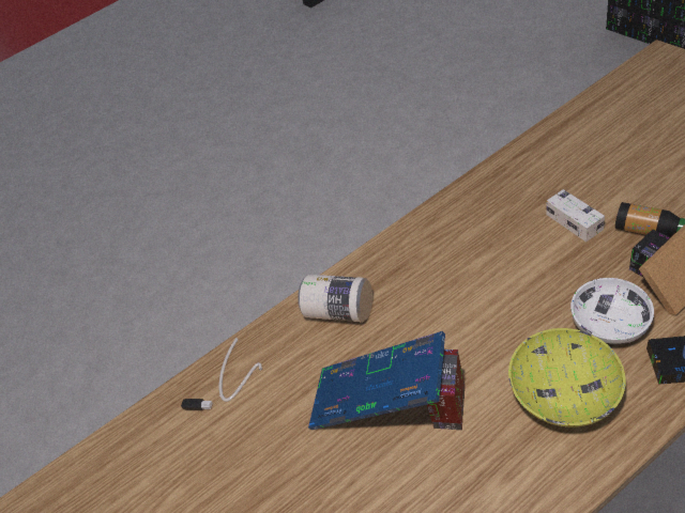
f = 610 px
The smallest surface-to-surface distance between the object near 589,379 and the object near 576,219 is 21 cm.
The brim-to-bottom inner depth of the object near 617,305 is 4 cm.
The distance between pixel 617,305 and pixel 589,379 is 14 cm.
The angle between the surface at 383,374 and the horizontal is 29 degrees.
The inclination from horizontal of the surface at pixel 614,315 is 0 degrees.
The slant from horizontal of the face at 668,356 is 0 degrees.
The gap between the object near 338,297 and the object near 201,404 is 20 cm.
